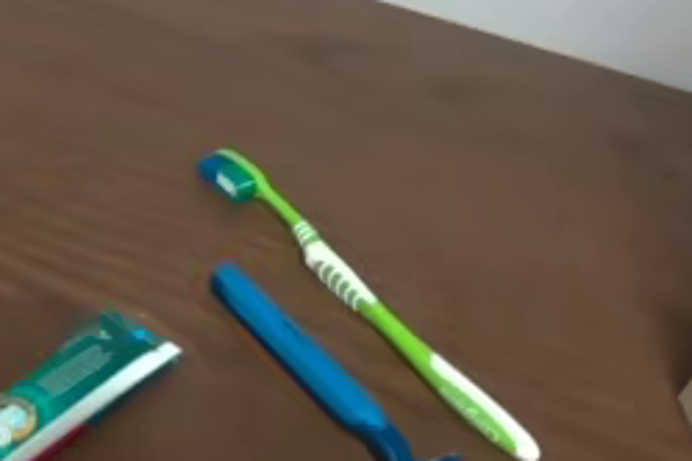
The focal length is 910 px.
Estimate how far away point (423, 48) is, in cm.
57.7
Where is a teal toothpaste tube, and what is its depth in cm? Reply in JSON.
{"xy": [115, 356], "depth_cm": 29.7}
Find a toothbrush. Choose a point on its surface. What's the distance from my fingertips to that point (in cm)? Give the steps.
Where the fingertips would meet: pixel (276, 446), depth: about 9.5 cm
Toothbrush: pixel (226, 168), depth: about 40.2 cm
Forward = object depth - fingertip depth = 40.2 - 9.5 = 30.7 cm
Right of the fingertips: about -2.5 cm
Down from the fingertips: about -1.6 cm
Total distance = sqrt(forward^2 + right^2 + down^2) = sqrt(30.7^2 + (-2.5)^2 + (-1.6)^2) = 30.8 cm
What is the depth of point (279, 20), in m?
0.562
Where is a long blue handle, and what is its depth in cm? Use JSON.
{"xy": [343, 398], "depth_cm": 30.0}
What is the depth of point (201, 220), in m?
0.385
